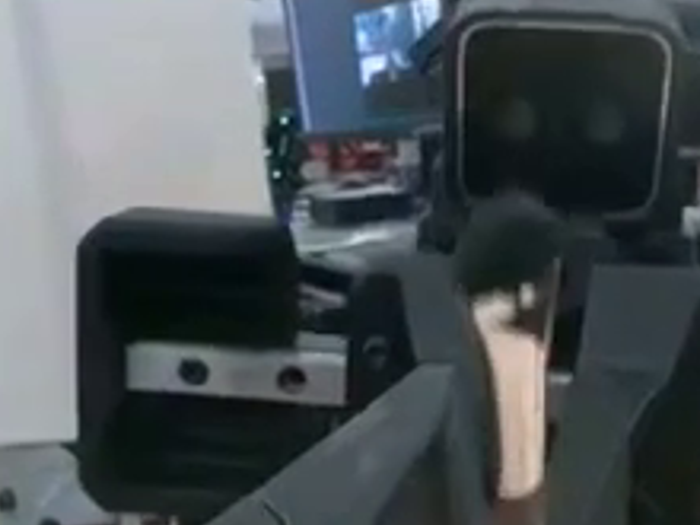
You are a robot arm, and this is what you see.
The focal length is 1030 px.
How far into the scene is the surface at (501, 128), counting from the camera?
8.5in, roughly.
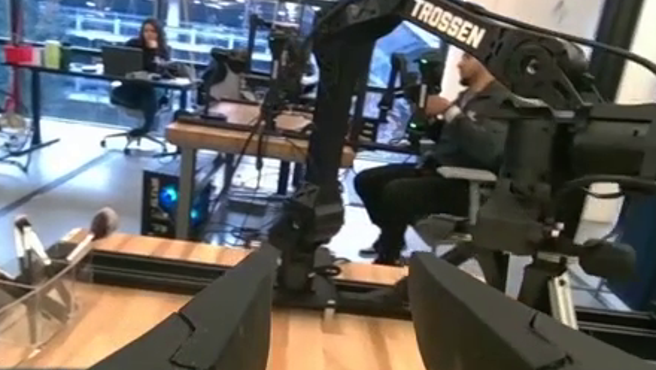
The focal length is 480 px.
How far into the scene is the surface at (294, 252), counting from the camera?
27.0in, roughly.
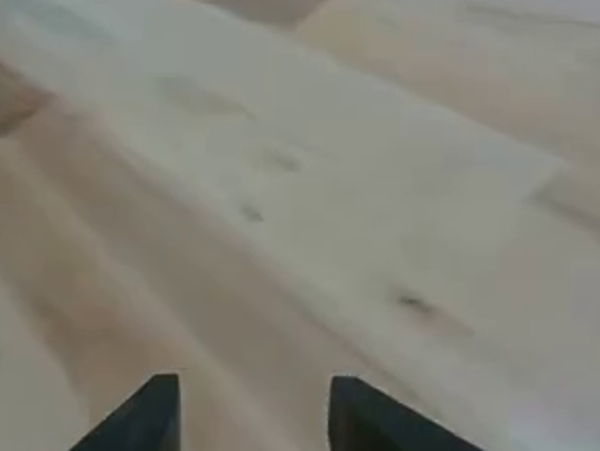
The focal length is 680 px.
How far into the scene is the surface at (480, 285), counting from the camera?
8.7in, roughly.
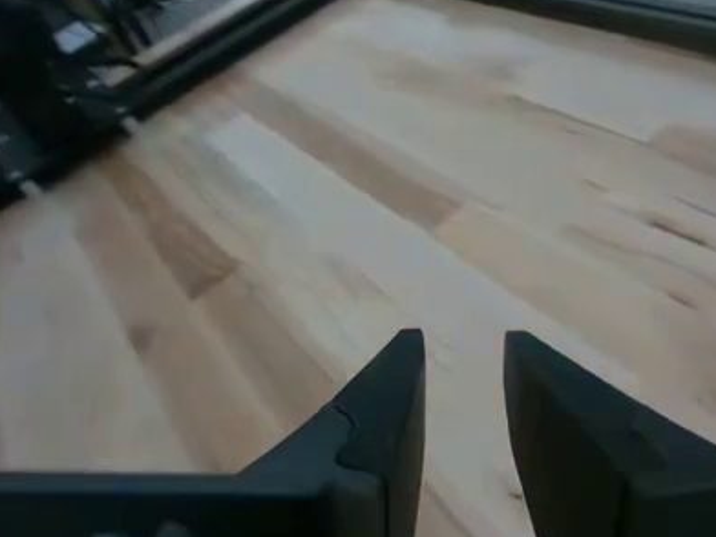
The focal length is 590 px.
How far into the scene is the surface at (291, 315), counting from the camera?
13.7in, roughly.
